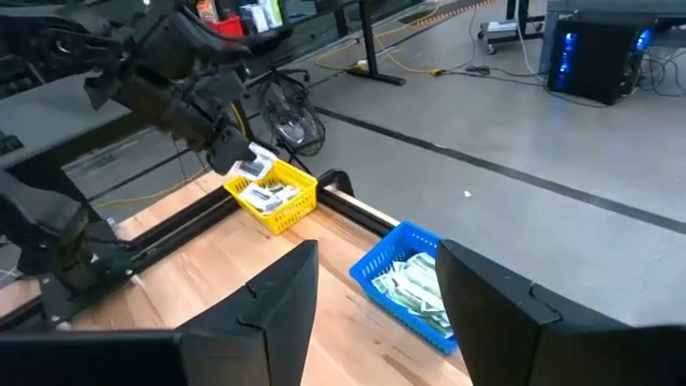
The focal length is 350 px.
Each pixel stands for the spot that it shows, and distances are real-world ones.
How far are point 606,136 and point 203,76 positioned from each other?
2319 mm

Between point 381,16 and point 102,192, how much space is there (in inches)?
160.19

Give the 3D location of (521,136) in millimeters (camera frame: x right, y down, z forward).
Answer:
(1083, -356, 2169)

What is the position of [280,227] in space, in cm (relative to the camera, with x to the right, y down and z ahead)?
(-11.4, 5.7, 58.3)

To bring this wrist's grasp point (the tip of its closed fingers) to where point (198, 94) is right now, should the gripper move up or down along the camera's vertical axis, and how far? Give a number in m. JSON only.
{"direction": "up", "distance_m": 0.140}

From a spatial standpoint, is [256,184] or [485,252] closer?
[256,184]

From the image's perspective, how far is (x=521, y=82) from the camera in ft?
8.954

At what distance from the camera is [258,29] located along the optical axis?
6.934ft

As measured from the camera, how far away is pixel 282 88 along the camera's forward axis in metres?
2.229

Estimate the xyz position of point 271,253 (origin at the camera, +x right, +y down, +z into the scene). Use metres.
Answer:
(-0.123, 0.096, 0.559)

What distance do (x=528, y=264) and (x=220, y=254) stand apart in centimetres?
130.6

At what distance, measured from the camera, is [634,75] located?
2213 millimetres

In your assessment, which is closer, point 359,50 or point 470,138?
point 470,138

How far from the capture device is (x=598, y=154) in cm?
190.0

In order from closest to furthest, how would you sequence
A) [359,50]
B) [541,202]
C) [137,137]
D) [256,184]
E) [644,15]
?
[256,184] < [541,202] < [644,15] < [137,137] < [359,50]

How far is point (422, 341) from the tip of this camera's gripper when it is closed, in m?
0.339

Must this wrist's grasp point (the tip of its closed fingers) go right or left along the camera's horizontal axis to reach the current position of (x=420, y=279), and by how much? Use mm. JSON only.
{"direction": "right", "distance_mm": 77}

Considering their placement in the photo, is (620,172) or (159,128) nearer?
(159,128)

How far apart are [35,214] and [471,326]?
572 mm

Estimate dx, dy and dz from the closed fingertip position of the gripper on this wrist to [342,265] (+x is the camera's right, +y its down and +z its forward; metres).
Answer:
(-0.019, 0.087, 0.405)

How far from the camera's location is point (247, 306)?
6.5 centimetres

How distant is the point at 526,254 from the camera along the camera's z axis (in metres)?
1.480

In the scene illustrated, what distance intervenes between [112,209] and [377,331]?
2.488 metres

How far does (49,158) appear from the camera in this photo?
0.734 meters

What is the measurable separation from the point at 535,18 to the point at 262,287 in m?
4.020

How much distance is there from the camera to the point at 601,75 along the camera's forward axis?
223.7 cm

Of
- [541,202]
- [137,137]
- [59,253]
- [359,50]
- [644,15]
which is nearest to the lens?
[59,253]
